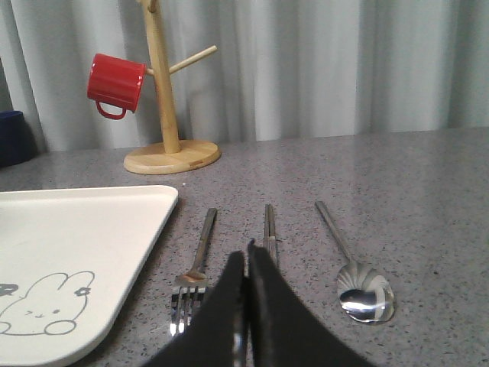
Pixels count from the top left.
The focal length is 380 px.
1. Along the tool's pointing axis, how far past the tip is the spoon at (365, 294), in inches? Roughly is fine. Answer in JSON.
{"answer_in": 4}
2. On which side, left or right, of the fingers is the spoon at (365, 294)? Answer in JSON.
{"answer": "right"}
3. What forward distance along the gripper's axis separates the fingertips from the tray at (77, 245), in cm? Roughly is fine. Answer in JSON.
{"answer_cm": 21}
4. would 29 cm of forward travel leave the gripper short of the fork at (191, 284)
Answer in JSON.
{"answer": false}
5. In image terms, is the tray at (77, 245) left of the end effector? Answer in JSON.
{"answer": true}
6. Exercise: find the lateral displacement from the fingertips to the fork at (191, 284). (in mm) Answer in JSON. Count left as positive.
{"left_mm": 39}
